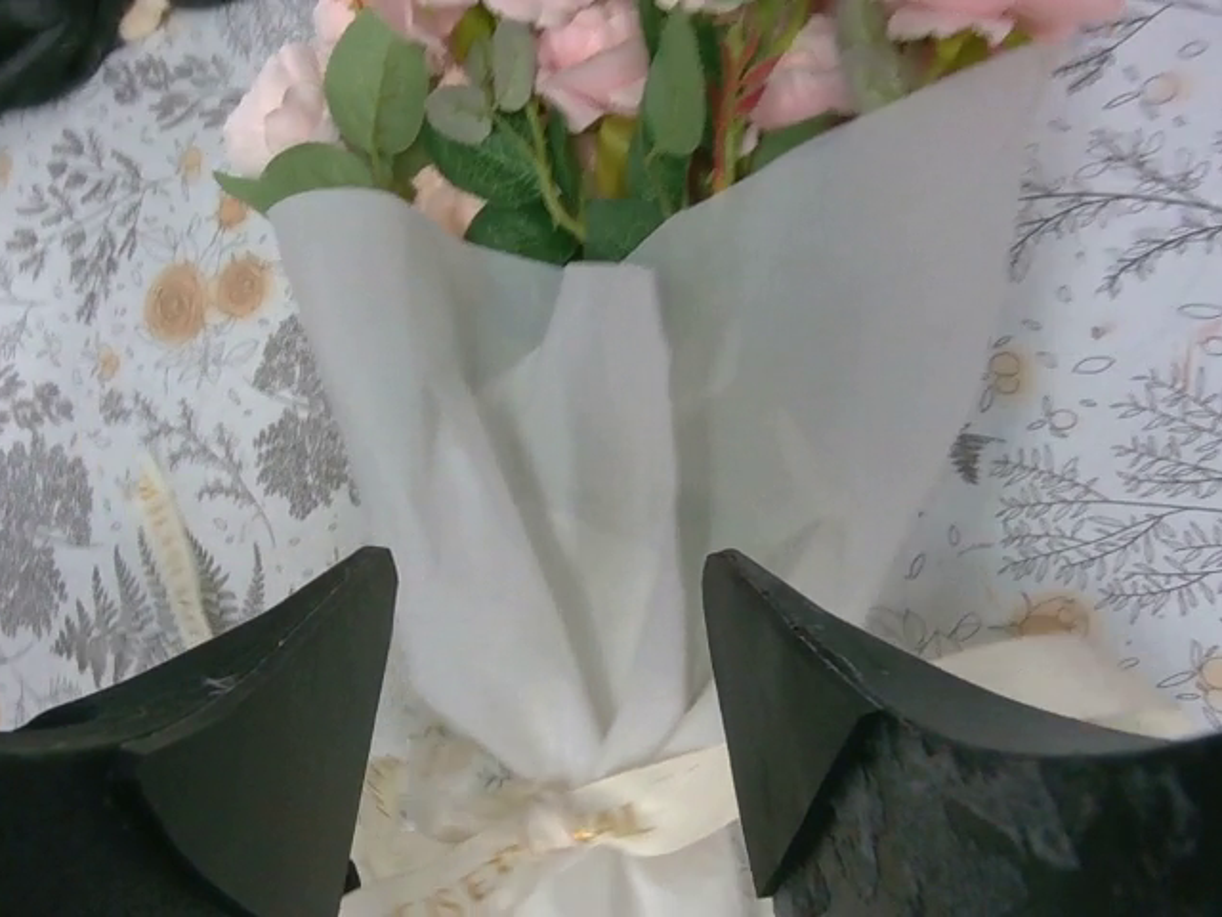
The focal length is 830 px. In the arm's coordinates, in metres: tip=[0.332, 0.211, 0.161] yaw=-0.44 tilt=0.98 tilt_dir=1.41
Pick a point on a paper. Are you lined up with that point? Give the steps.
Paper: pixel (602, 419)
Spot straight below the gripper: (685, 545)
Error right in the image ≈ -0.022 m
Error up in the image ≈ 0.037 m
Image right, in the arm's axes = (cos(yaw), sin(yaw)) = (cos(-0.44), sin(-0.44)) = (0.905, -0.426)
Image up, in the arm's axes = (-sin(yaw), cos(yaw)) = (0.426, 0.905)
Move = error right · image right + error up · image up = -0.022 · (0.905, -0.426) + 0.037 · (0.426, 0.905) = (-0.004, 0.043) m
Target = tip + move = (0.332, 0.211) + (-0.004, 0.043) = (0.328, 0.254) m
Distance to move = √((-0.004)² + 0.043²) = 0.043 m
Lined up (within 0.02 m)? 0.043 ≥ 0.02, so no
